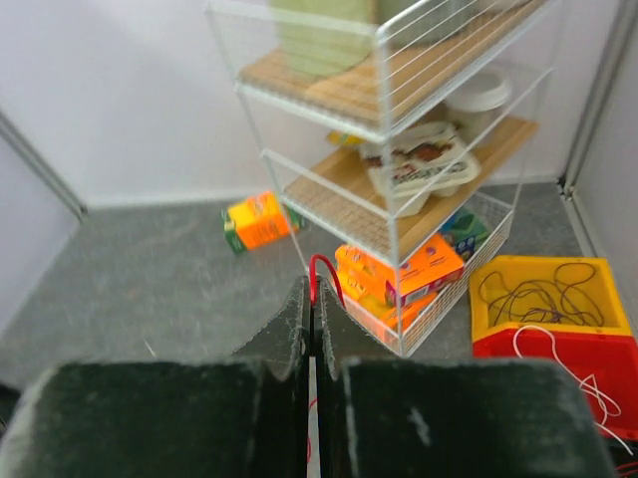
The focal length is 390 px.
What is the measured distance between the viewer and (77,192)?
102.5cm

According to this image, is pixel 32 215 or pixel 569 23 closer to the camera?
pixel 569 23

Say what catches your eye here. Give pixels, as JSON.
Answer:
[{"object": "white wire", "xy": [558, 358]}]

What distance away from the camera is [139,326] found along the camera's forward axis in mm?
728

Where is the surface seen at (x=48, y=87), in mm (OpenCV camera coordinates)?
(-554, -315, 794)

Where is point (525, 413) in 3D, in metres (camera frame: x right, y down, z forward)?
(0.017, 0.014, 0.031)

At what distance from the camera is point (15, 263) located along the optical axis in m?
0.891

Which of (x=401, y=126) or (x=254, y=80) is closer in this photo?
(x=401, y=126)

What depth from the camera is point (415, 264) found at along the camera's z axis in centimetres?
52.5

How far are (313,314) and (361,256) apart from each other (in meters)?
0.487

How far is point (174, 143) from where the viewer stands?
2.807ft

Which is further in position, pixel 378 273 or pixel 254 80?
pixel 378 273

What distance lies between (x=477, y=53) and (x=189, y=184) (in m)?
0.756

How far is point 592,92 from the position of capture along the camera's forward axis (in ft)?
2.117

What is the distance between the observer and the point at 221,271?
2.552ft

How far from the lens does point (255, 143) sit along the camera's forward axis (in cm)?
82.8

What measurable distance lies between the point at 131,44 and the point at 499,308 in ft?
2.542

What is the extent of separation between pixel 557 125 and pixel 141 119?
2.699ft
